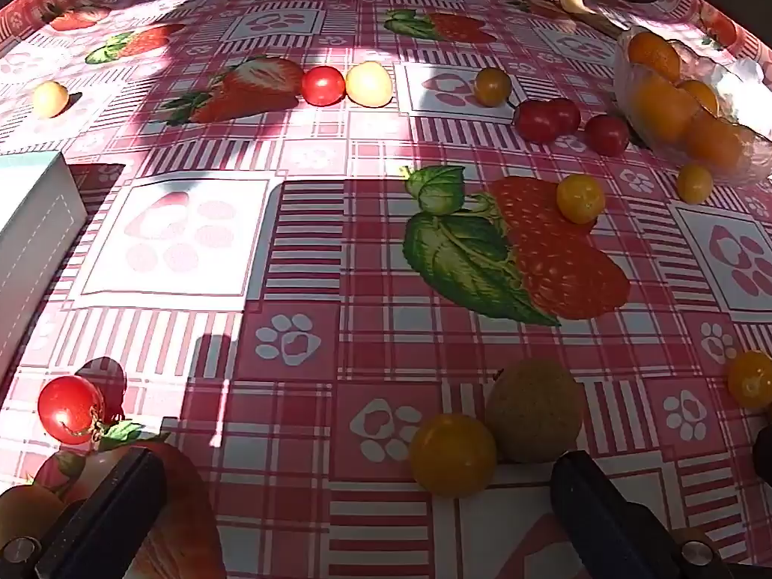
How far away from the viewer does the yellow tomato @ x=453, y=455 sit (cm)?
The yellow tomato @ x=453, y=455 sits 9.9 cm from the camera.
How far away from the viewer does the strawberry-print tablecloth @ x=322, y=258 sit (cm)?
The strawberry-print tablecloth @ x=322, y=258 sits 15.5 cm from the camera.
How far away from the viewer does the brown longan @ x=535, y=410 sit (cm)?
The brown longan @ x=535, y=410 sits 10.3 cm from the camera.
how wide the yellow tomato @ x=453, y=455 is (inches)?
The width across the yellow tomato @ x=453, y=455 works out to 0.8 in.
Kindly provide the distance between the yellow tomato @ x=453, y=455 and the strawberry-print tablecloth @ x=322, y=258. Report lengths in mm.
The estimated distance from the strawberry-print tablecloth @ x=322, y=258 to the yellow tomato @ x=453, y=455 is 82 mm.
